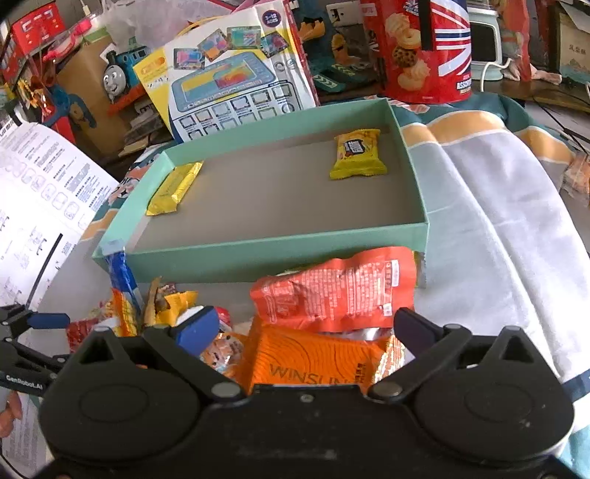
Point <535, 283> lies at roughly 17.5 centimeters from the camera.
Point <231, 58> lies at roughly 37.3 centimeters from the camera.
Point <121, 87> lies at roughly 52.6 centimeters from the camera.
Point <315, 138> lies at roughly 38.3 centimeters from the camera.
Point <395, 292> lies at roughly 18.5 centimeters from the camera.
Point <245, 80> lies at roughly 40.8 centimeters from the camera.
